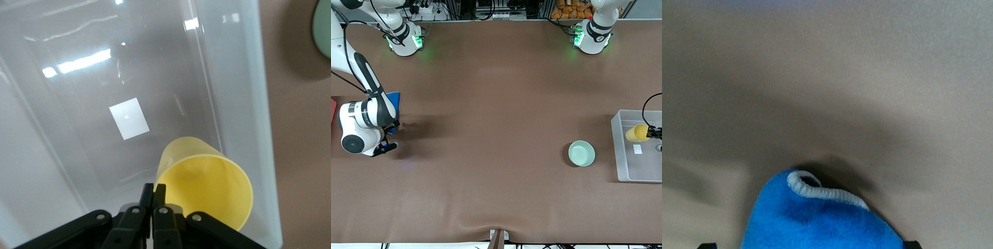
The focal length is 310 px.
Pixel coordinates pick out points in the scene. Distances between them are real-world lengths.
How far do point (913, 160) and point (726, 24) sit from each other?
10.3 centimetres

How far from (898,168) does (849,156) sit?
0.03m

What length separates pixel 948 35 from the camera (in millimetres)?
116

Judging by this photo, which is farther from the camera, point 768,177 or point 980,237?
point 980,237

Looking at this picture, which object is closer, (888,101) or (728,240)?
(888,101)

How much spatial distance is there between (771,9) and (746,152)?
0.07 m

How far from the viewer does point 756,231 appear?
0.14 m

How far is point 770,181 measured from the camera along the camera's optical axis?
0.14m

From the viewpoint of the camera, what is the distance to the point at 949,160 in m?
0.15

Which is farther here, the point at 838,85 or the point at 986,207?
the point at 986,207

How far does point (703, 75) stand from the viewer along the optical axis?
13.1 centimetres

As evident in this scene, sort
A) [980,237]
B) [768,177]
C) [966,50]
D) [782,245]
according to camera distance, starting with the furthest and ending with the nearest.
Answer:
[980,237]
[768,177]
[782,245]
[966,50]

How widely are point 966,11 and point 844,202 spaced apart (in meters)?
0.10

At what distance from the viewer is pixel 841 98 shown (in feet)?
0.44

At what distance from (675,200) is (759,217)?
0.216 ft

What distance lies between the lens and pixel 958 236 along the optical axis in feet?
0.62

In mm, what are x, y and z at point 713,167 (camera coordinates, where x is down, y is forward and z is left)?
(22, 161, 59)

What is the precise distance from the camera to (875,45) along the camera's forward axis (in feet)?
0.39

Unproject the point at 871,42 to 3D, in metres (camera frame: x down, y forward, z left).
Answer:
(-0.031, 0.119, -0.017)

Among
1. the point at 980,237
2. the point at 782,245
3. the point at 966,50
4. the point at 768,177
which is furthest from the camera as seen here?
the point at 980,237

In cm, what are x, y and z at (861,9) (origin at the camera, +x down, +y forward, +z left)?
(-4.1, 11.2, -1.2)

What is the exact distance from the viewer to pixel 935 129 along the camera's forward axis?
0.465 ft
